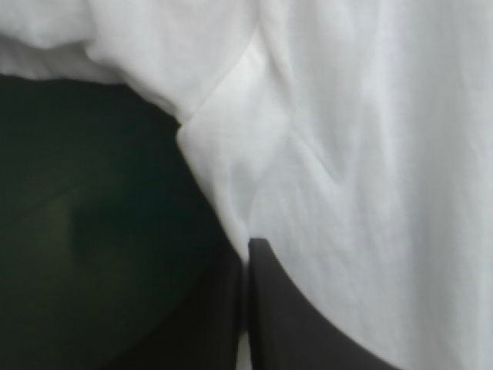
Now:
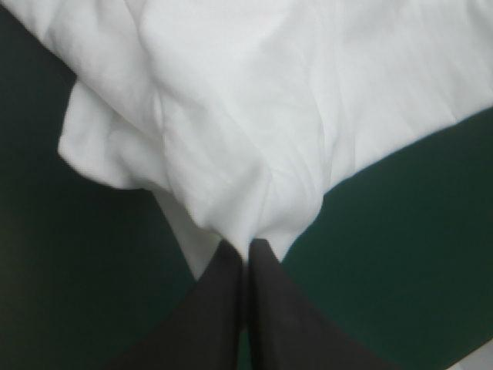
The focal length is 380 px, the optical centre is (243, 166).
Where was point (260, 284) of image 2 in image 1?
on the gripper
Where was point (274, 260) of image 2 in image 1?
on the gripper
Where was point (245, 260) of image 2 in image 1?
on the gripper
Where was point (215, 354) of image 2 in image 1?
on the gripper
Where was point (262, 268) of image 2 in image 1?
on the gripper
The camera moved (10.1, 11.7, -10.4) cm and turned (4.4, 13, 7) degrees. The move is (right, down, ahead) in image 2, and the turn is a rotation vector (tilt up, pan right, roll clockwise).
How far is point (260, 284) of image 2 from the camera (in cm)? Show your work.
In image 1: it moves with the camera, so can't triangulate
Estimated depth ~ 8.8 cm
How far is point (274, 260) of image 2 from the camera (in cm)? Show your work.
In image 1: it moves with the camera, so can't triangulate
Estimated depth ~ 10.0 cm
